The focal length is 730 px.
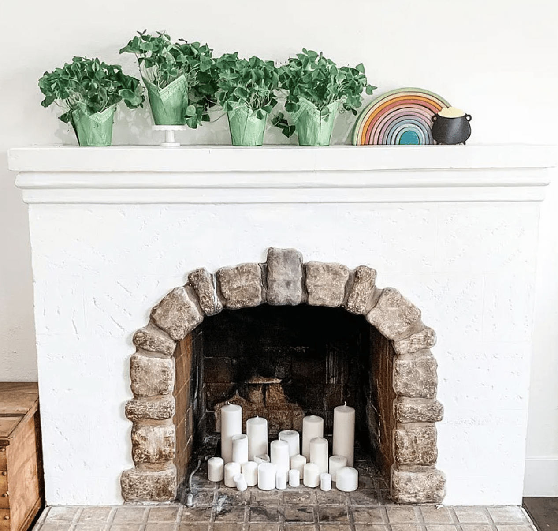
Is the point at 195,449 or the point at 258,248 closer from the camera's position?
the point at 258,248

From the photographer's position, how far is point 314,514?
8.10 ft

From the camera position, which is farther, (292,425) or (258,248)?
(292,425)

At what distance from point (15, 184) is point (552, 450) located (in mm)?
2222

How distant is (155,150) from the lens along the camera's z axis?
2.26 metres

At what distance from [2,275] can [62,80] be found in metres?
0.82

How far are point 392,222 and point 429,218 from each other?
0.40ft

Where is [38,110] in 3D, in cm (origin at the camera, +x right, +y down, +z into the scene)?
(-86, -55, 260)

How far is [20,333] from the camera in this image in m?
2.75

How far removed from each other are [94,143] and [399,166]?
99 centimetres

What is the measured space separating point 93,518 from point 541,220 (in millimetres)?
1910

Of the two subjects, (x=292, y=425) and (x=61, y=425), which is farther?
(x=292, y=425)

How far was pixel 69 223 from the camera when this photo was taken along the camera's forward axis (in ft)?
7.75

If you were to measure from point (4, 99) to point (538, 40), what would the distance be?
1911 mm

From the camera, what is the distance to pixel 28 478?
2.43 meters

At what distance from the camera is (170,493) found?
250 cm

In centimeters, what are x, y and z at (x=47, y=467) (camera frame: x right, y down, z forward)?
(-80, 70, 251)

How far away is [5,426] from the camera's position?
90.3 inches

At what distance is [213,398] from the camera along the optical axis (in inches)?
118

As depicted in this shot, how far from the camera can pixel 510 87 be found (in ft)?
8.57

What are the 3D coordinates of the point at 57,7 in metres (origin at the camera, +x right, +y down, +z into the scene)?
(-0.78, -0.90, 2.55)
